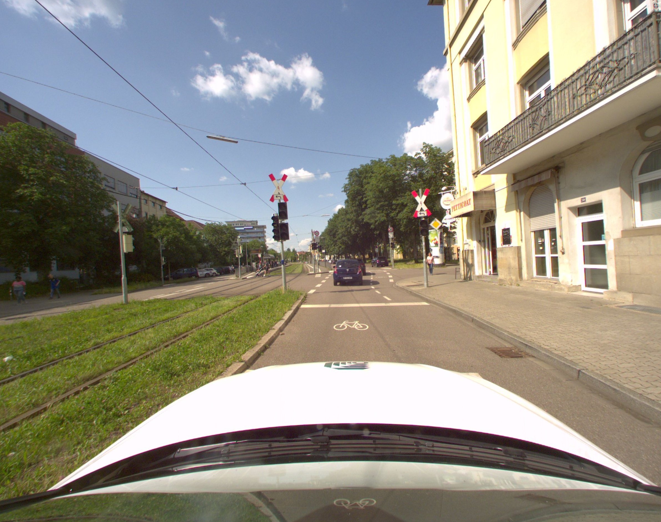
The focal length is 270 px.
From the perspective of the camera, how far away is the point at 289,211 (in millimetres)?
11834

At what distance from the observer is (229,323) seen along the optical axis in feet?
20.7

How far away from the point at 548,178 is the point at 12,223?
101 ft

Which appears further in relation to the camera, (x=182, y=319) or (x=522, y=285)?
(x=522, y=285)

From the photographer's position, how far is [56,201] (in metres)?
22.1

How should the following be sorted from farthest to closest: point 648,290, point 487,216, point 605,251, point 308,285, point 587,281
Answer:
point 308,285 > point 487,216 > point 587,281 > point 605,251 > point 648,290

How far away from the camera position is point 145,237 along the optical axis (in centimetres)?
3506

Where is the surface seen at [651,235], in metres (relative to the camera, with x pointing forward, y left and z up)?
(5.38, -6.80, 0.54)

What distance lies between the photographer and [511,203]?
9821mm

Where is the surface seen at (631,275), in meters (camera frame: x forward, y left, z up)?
(5.84, -6.87, -0.32)

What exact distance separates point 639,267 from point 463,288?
500 centimetres

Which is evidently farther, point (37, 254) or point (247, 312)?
point (37, 254)

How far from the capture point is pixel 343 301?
961 centimetres

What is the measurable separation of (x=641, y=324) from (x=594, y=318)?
664 millimetres

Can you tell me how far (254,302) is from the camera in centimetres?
906

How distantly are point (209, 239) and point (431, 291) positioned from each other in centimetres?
6943

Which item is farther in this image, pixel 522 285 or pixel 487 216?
pixel 487 216

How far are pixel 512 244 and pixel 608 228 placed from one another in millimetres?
3437

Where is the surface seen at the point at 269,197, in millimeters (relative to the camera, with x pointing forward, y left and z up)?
(11852, 2612, 2716)

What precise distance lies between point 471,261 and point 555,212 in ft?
16.7

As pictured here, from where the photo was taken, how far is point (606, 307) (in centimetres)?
552

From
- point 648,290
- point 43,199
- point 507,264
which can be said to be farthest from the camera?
point 43,199

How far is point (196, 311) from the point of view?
8.71m
